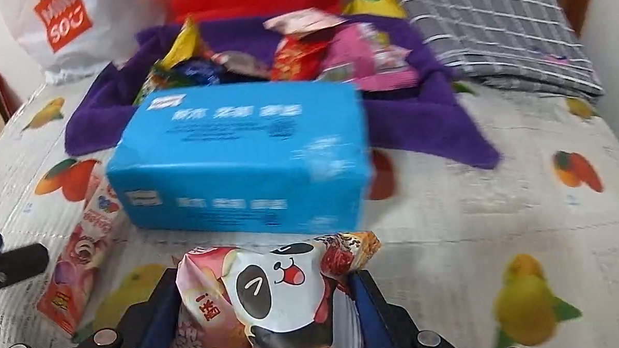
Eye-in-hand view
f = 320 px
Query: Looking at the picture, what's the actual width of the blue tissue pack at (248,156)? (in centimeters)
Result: 9.7 cm
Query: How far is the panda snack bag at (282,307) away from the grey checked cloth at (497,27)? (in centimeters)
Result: 46.0 cm
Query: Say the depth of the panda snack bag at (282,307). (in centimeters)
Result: 9.1 cm
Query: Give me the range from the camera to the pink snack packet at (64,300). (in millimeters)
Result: 162 mm
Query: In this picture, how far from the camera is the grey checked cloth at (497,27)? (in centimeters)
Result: 30.5 cm
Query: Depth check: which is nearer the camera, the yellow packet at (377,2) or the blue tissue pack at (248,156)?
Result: The blue tissue pack
